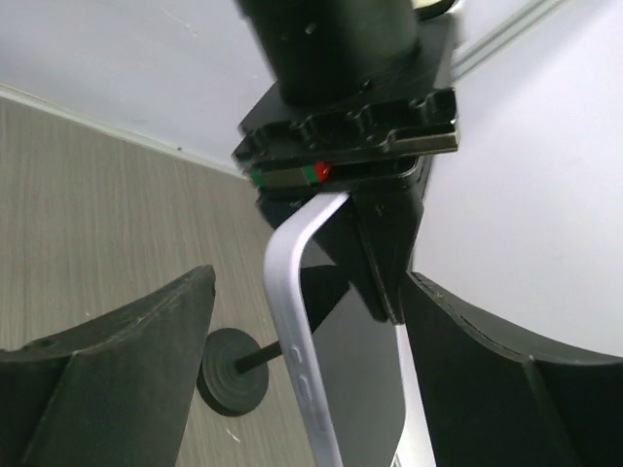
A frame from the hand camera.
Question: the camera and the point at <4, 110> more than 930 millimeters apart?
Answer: no

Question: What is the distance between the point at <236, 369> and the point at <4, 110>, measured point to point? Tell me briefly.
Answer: Just about 417 millimeters.

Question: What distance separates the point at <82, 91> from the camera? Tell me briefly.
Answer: I'd say 550 millimeters.

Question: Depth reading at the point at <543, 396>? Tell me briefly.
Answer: Its depth is about 56 millimeters.

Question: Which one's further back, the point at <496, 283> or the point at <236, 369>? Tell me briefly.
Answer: I think the point at <496, 283>.

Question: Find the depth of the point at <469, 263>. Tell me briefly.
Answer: It's 682 millimeters away.

